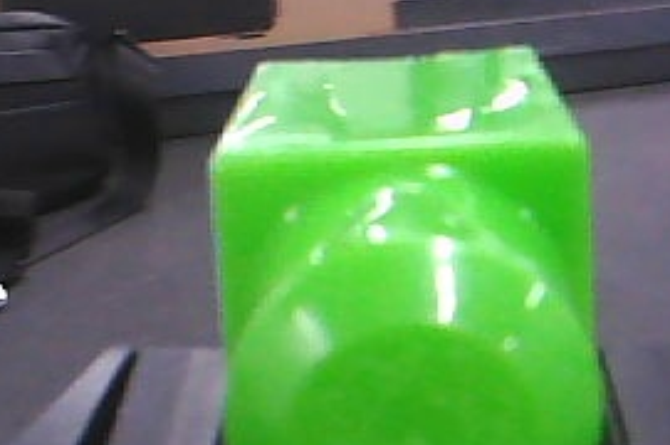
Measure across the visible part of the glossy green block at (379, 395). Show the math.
True span ≈ 2.8 cm
Edges: (229, 404), (601, 384)
Span in pixels = sqrt((601 - 229)^2 + (404 - 384)^2) = 373 px
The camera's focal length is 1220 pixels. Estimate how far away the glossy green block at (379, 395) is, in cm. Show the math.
Distance from the camera = focal length * true span / span in pixels = 1220 * 2.8 / 373 = 9.2 cm
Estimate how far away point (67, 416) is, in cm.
9.8
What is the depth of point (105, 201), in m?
0.934
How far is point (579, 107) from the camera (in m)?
1.112
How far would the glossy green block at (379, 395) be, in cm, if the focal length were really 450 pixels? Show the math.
Distance from the camera = focal length * true span / span in pixels = 450 * 2.8 / 373 = 3.4 cm
